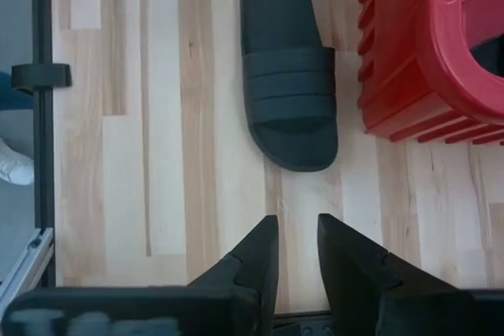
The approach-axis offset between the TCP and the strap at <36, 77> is 9.9 inches.
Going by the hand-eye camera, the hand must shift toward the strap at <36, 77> up.
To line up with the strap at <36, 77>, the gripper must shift left.
